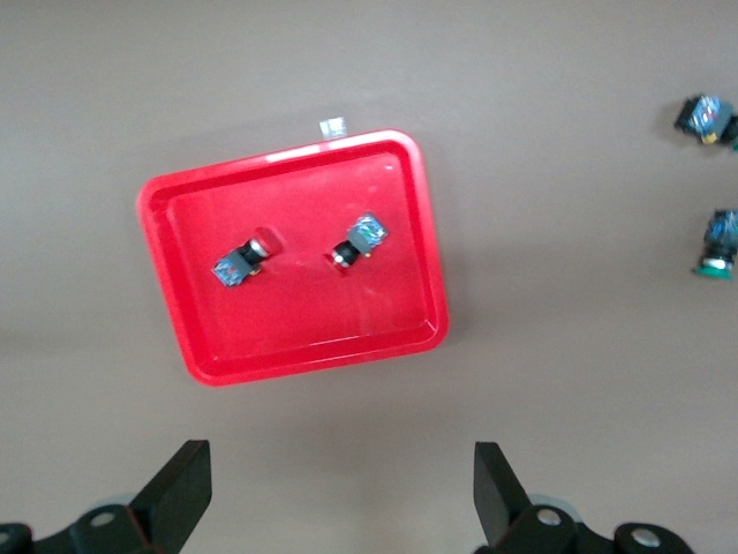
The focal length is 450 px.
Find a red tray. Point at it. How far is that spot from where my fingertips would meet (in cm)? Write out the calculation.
Where the fingertips would meet: at (344, 451), depth ~ 16.4 cm
Red tray: at (311, 317), depth ~ 57.3 cm
Ahead = object depth - fingertip depth = 57.3 - 16.4 = 40.9 cm
Right of the fingertips ~ -6.7 cm
Down from the fingertips ~ -1.6 cm
Distance = sqrt(ahead**2 + right**2 + down**2) = sqrt(40.9**2 + (-6.7)**2 + (-1.6)**2) = 41.5 cm
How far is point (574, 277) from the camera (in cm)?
55.5
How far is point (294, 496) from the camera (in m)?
0.634
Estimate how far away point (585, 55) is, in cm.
49.8
